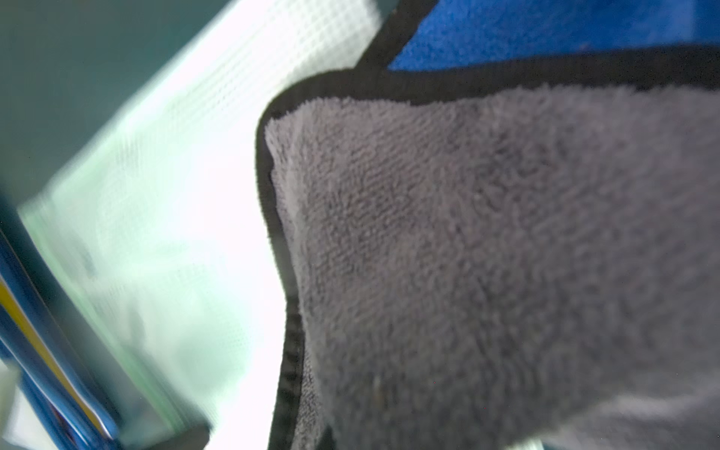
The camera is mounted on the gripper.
What's the camera's distance to the point at (248,71)? I need it in mm.
98 millimeters
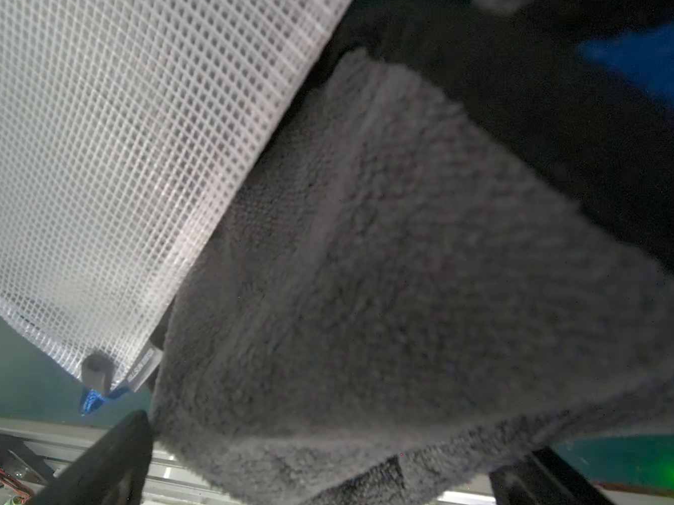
What's the camera's distance to the point at (150,442)? I need it in mm.
87 millimeters
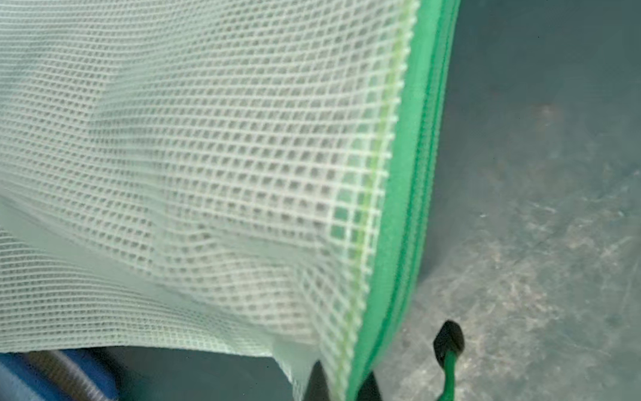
What's the camera's distance to the point at (481,317)? I need it in mm.
169 millimeters
